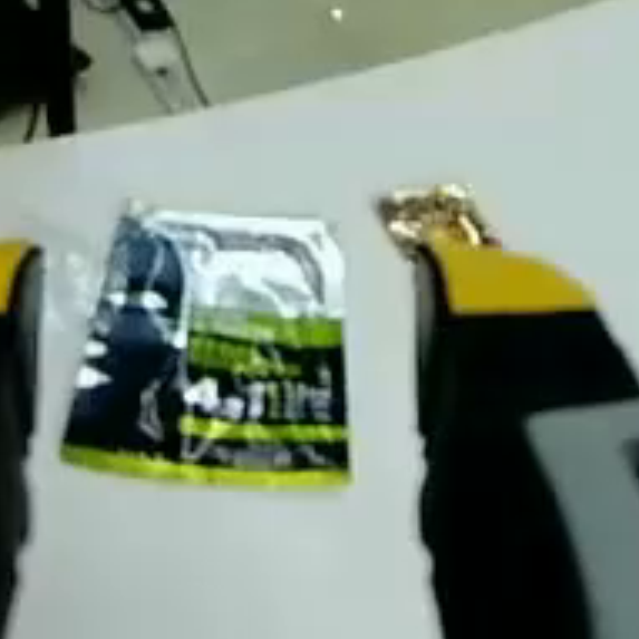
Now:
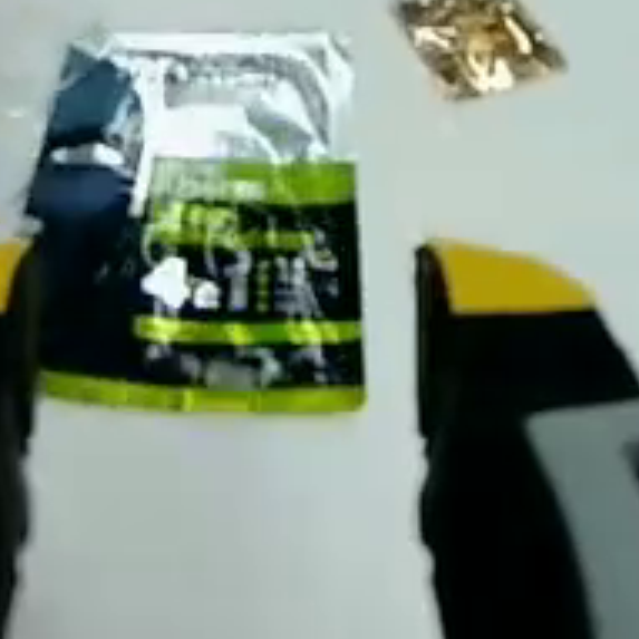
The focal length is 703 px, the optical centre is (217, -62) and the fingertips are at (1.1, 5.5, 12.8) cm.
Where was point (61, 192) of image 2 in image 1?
[123, 326]
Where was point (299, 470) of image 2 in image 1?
[298, 534]
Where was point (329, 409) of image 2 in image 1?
[324, 485]
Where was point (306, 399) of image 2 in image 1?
[306, 478]
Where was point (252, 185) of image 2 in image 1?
[267, 330]
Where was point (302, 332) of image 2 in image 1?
[304, 433]
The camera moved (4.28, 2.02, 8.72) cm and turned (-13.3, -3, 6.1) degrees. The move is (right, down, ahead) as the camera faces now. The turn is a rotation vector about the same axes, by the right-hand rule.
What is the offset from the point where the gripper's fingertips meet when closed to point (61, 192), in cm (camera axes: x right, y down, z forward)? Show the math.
Match in image 1: (123, 326)
Lens distortion: significant, but it mostly cancels in the depth
Without the rotation = (123, 326) rotated by (13.3, 3, -6.1) degrees = (197, 138)
Shift in x = 197 - 61 = 136 px
Pixels from centre = 197 - 217 = -20 px
Depth = (focal length * move right - pixels from centre * move ahead) / shift = (703 * 4.28 - (-20) * 8.72) / 136 = (3008.84 - (-174.4)) / 136 = 3183.24 / 136 = 23.4 cm
Right of the camera: about -5.5 cm
Down from the camera: about 9.0 cm
From the fingertips = (right, down, depth) - fingertips = (-5.5, 9.0, 23.4) - (1.1, 5.5, 12.8) = (-6.6, 3.5, 10.6) cm
Is that point where the fingertips would close? no
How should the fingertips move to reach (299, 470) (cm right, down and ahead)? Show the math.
Match in image 1: (298, 534)
Lens distortion: too large to triangulate
Depth by eye: about 15.9 cm
Right of the camera: about 2.4 cm
Down from the camera: about 15.4 cm
From the fingertips = (right, down, depth) - fingertips = (2.4, 15.4, 15.9) - (1.1, 5.5, 12.8) = (1.3, 9.9, 3.1) cm
Is that point where the fingertips would close? no
